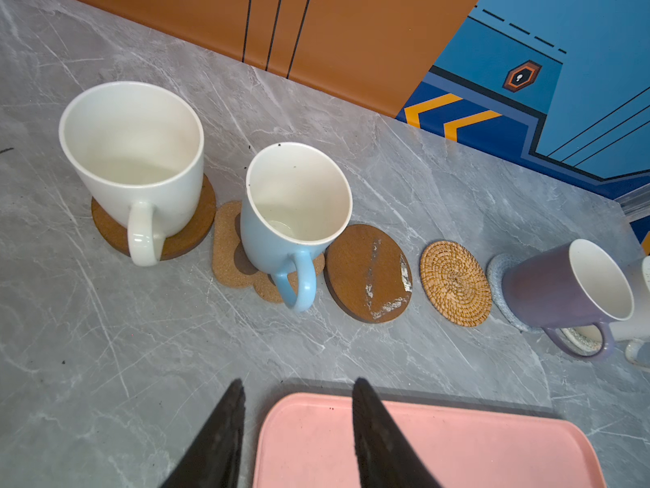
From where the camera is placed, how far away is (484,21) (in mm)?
381

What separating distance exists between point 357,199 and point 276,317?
0.184 metres

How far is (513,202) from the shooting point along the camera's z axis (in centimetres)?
50.3

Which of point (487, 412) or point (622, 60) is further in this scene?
point (622, 60)

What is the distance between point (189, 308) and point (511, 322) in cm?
39.8

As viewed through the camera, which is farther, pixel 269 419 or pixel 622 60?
pixel 622 60

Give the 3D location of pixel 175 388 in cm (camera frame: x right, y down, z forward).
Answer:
(-12.3, 11.0, 21.6)

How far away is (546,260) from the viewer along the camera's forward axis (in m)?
0.353

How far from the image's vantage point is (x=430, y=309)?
13.64 inches

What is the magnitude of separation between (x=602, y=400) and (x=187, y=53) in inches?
27.64

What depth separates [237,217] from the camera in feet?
0.939

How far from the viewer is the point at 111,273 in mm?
227

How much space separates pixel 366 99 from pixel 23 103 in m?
0.451

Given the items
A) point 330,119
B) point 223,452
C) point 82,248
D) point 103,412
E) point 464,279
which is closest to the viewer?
point 223,452

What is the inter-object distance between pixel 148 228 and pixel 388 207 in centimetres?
30.3

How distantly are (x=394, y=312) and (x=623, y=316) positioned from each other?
9.71 inches

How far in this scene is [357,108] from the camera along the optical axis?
446 mm

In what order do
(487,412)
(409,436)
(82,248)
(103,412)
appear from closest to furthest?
(103,412), (82,248), (409,436), (487,412)

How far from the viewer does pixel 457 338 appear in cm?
34.5

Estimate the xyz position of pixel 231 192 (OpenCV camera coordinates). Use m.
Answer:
(-0.108, -0.055, 0.302)

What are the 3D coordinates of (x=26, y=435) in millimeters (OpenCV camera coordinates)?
(-206, 124, 172)

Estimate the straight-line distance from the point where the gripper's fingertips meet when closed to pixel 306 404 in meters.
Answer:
0.175

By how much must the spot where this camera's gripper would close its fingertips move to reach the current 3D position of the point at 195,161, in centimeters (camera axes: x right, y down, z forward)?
(-7.7, -10.1, 8.0)

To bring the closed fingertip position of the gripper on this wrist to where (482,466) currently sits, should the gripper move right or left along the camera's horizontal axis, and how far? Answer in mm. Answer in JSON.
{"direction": "right", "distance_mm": 164}

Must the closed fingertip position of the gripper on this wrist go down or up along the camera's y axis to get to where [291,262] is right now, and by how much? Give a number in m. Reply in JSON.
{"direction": "up", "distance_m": 0.036}

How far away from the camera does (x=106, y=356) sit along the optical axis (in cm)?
20.5

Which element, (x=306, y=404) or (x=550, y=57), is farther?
(x=550, y=57)
